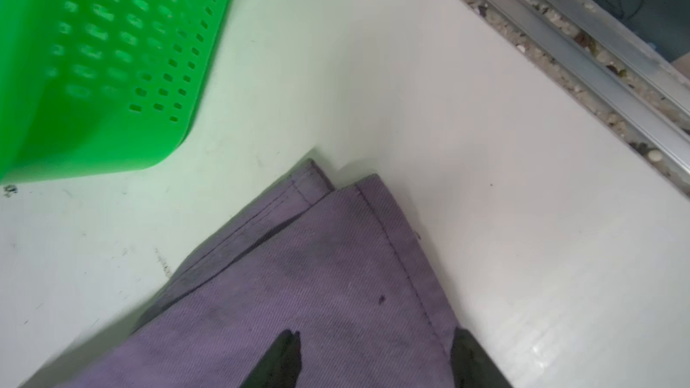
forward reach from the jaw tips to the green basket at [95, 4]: 0.057 metres.
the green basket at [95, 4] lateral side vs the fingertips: Left.
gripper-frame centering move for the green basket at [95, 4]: 0.102 metres to the left, 0.094 metres up.
